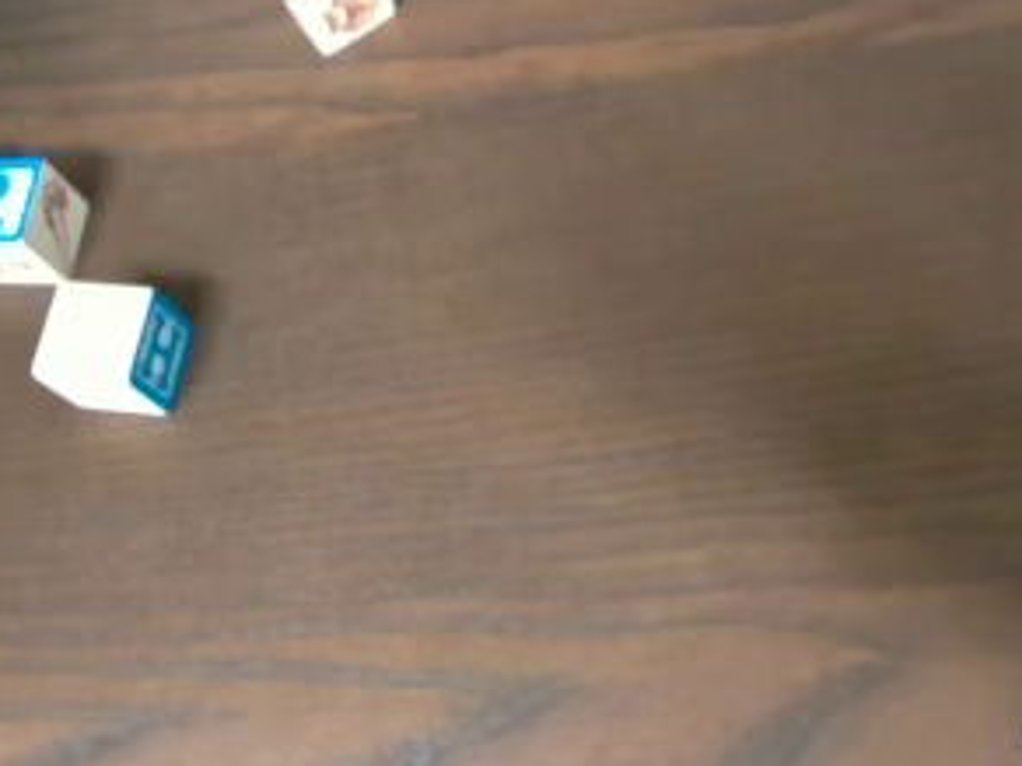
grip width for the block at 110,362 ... 4.1 cm
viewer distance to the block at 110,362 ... 31.6 cm
